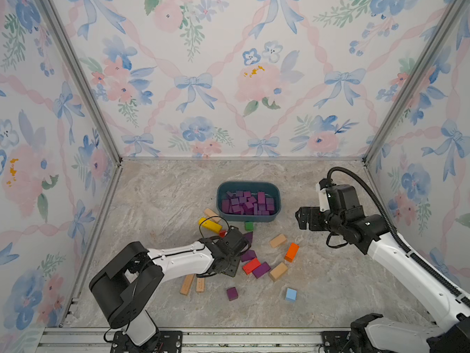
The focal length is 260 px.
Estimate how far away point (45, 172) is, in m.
0.772
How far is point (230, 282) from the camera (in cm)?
87.6
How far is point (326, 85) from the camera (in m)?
0.991
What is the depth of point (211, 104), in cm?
105.7
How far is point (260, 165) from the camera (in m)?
1.217
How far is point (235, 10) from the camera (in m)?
0.806
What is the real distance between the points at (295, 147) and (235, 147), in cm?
28.1
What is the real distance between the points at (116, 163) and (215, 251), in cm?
81.0
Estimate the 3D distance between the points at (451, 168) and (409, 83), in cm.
34.6
